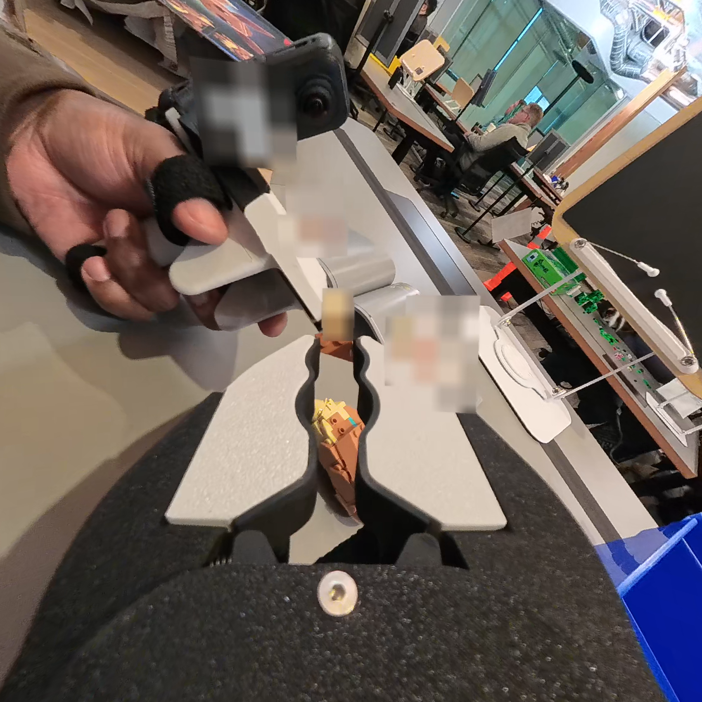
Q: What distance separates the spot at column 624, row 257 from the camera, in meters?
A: Estimated at 0.457 metres.
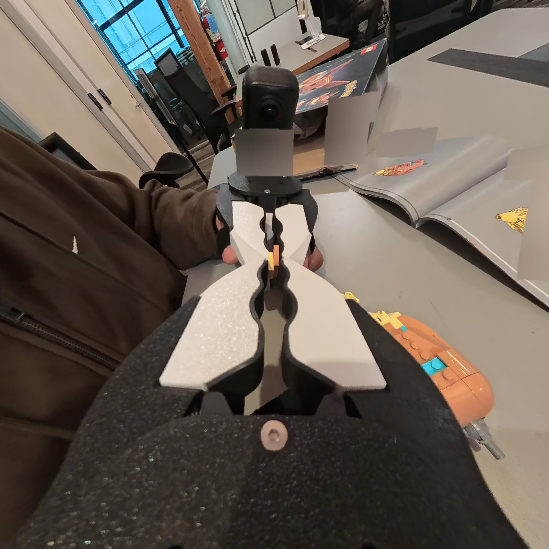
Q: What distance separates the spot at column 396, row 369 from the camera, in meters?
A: Estimated at 0.069 metres.
